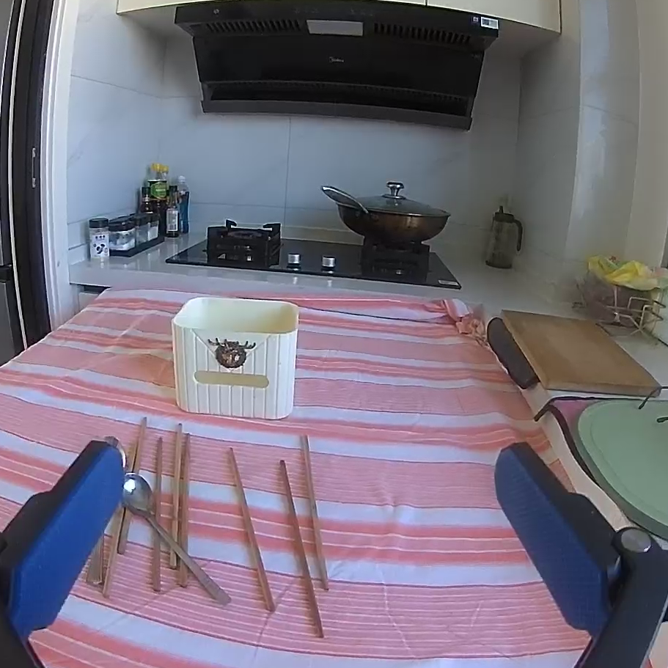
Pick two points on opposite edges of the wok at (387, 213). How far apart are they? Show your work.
Actual span ≈ 27.5 cm
Edge pixels: (340, 216), (441, 210)
Span in the image = sqrt((441 - 340)^2 + (216 - 210)^2) = 101 px
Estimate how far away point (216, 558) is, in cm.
35.2
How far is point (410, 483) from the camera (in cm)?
46.9
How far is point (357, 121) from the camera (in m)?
1.409
